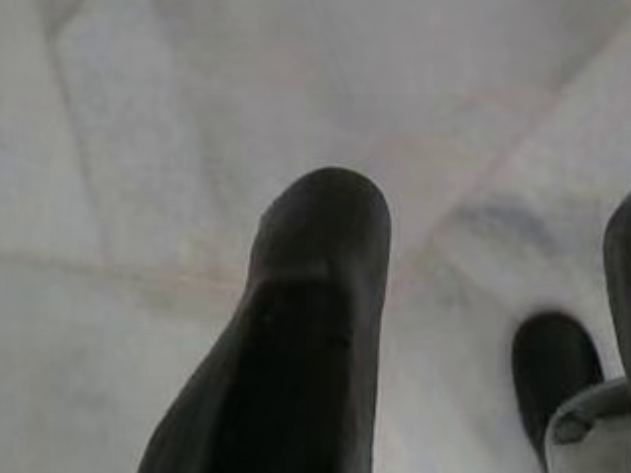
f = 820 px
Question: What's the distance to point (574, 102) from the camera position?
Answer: ~616 millimetres

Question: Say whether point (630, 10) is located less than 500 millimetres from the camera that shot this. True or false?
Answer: false

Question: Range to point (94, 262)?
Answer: ~689 millimetres

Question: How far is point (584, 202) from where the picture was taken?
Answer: ~622 millimetres

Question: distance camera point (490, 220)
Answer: ~635 millimetres

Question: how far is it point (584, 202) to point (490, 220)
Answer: ~76 millimetres

